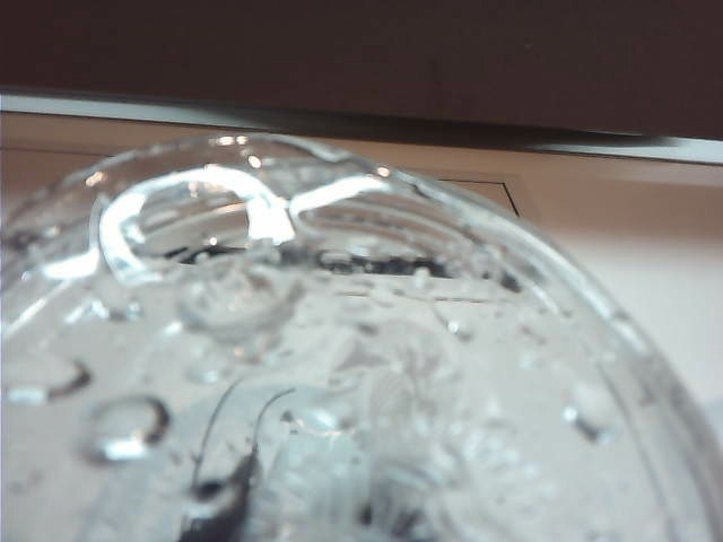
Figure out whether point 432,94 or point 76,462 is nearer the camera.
point 76,462

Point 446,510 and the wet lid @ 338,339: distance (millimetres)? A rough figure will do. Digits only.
79

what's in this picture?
a close-up of a clear, rounded plastic piece with droplets on it, in front of a pale surface with a dark area behind it.

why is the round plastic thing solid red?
it's not red, it's clear

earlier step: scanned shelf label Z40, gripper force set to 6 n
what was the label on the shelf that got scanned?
the shelf label was Z40.

